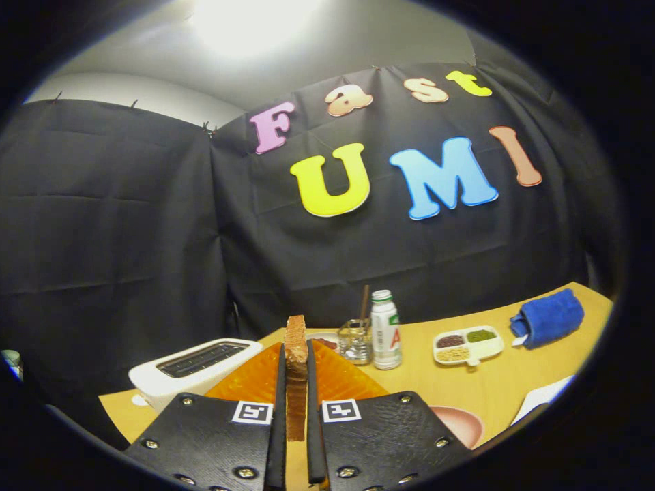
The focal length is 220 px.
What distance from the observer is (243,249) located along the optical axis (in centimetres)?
96.4

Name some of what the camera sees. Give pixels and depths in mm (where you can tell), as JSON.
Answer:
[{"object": "orange tray", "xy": [257, 378], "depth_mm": 87}, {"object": "toasted bread slice", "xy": [295, 355], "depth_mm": 117}, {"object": "white toaster", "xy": [192, 368]}]

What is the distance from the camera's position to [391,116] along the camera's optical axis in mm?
766

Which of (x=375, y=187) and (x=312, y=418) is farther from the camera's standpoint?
(x=375, y=187)

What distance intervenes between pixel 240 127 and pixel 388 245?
3.586 ft

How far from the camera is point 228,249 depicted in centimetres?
99.7

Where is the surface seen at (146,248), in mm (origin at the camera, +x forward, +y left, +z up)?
(667, 704, -5)

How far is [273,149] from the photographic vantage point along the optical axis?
96.8 cm

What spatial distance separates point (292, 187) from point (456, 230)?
670 mm

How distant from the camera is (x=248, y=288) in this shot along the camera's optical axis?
95.2 centimetres

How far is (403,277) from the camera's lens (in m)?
0.74

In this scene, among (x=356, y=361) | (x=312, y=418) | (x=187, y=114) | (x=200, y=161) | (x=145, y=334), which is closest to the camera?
(x=312, y=418)

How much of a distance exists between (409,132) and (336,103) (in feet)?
1.32

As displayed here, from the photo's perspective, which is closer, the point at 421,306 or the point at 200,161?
the point at 421,306

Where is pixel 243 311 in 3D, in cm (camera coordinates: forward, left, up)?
(95.8, 38.8, -35.7)

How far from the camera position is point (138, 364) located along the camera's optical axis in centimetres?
47.5

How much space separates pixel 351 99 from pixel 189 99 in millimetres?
1597

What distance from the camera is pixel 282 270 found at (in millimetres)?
893
